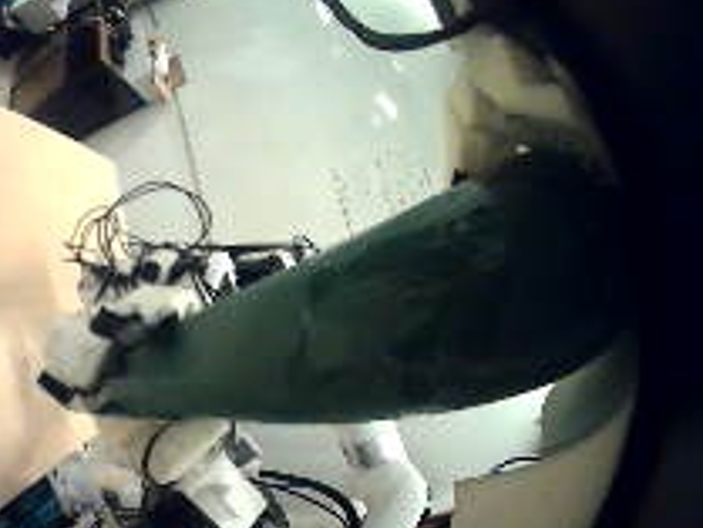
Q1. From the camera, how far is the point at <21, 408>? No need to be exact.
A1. It's roughly 10 cm from the lens.

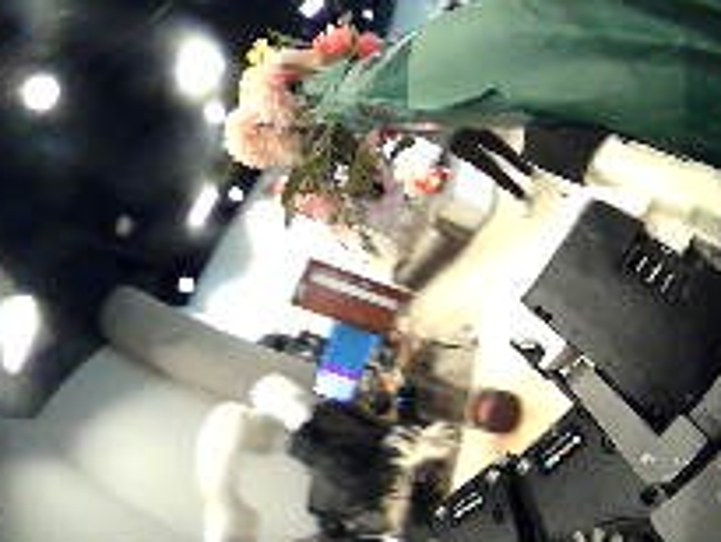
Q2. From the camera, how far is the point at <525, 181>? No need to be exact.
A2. It's roughly 227 cm from the lens.

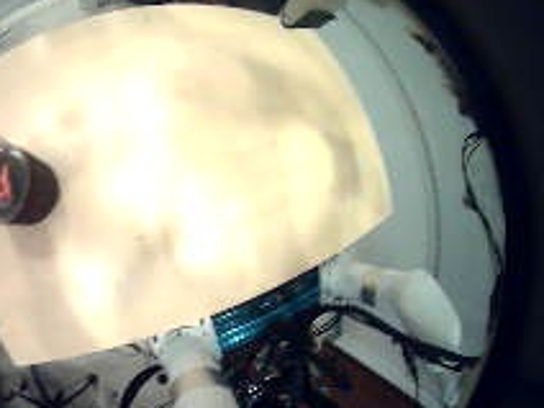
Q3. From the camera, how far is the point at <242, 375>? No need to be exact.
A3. It's roughly 43 cm from the lens.

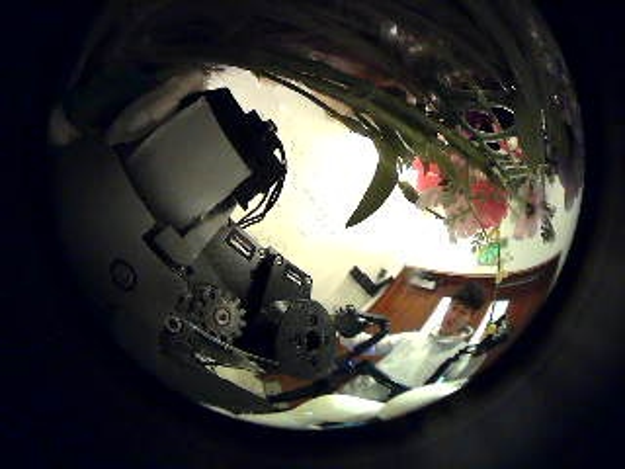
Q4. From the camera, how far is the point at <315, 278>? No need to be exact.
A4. It's roughly 108 cm from the lens.

